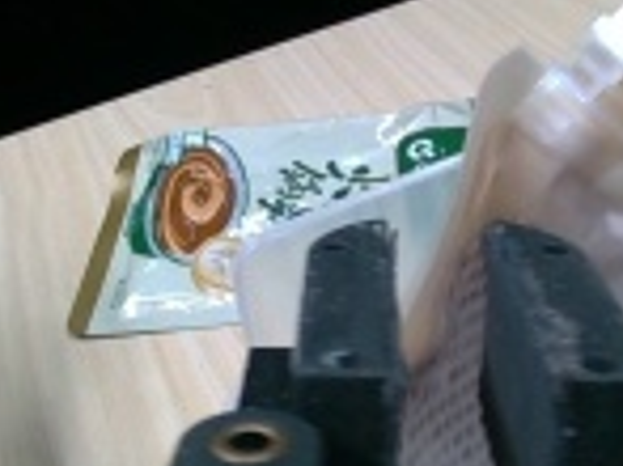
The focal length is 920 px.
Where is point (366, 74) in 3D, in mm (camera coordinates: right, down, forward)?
(30, -84, 486)

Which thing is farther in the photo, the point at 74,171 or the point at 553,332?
the point at 74,171

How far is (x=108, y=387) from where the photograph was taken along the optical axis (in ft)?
1.117

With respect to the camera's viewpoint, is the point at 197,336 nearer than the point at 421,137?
Yes

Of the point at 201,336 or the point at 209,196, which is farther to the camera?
the point at 209,196

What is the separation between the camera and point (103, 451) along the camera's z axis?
0.317 m

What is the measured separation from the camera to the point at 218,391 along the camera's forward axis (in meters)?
0.329

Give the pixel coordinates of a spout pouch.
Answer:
[548,175]

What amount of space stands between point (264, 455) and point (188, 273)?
12.12 inches

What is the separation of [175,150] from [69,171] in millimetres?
75

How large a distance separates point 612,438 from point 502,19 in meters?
0.467

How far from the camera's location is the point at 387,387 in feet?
0.240

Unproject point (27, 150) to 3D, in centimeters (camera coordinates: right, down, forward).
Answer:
(-14.8, -4.3, 48.7)

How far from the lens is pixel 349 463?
0.074 meters

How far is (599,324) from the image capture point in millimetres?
80

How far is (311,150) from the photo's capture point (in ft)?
1.372

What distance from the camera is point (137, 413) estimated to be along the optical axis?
0.328 m

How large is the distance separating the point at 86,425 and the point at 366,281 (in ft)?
0.850
